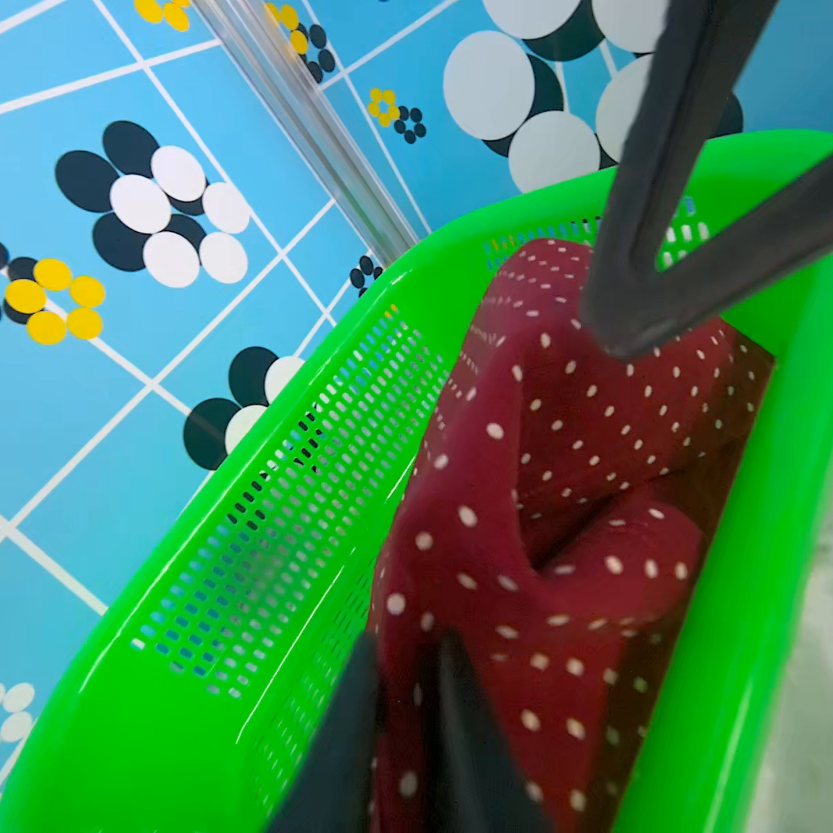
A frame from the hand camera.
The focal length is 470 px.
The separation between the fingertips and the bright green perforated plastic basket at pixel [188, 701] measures 222 millimetres.
